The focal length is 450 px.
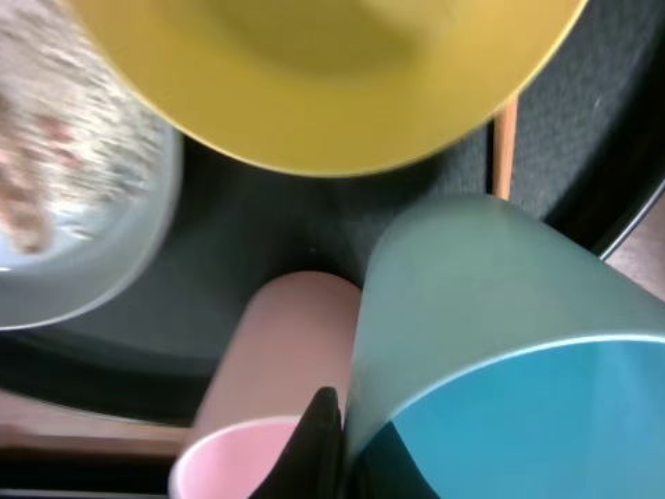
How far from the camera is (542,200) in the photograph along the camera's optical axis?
17.5cm

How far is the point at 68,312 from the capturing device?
18.3 cm

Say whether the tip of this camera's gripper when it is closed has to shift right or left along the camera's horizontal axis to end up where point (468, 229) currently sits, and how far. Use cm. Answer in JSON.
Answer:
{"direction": "right", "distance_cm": 3.3}

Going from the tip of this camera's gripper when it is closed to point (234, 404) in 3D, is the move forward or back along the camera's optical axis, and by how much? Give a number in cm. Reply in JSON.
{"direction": "forward", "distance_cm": 3.7}

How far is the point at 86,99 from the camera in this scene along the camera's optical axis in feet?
0.49

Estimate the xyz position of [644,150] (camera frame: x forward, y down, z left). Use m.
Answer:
(0.155, -0.035, -0.111)

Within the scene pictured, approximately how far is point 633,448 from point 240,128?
0.424 ft

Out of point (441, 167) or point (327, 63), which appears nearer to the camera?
point (327, 63)

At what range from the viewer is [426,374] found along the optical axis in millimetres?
71

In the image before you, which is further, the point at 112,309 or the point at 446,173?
the point at 112,309

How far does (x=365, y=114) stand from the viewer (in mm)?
136

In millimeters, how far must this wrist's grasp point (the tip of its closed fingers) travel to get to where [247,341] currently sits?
73

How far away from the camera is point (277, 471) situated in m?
0.06

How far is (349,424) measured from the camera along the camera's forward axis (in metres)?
0.08

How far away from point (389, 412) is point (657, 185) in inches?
5.54

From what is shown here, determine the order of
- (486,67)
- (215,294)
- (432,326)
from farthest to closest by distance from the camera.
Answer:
(215,294), (486,67), (432,326)

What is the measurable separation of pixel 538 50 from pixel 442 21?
43mm

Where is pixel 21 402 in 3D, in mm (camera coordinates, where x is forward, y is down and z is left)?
(254, 85, 173)

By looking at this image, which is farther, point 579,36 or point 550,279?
point 579,36

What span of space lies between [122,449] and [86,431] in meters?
0.02

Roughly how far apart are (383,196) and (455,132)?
64mm

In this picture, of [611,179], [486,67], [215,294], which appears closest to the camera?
[486,67]

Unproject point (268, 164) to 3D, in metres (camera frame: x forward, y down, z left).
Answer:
(0.118, -0.022, 0.017)

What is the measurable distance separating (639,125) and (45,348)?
0.27 meters

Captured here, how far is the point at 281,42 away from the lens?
0.467 feet

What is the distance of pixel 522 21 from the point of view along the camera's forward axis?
0.11 m

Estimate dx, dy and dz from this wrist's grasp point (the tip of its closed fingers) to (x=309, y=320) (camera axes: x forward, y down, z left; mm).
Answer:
(68, -9, 11)
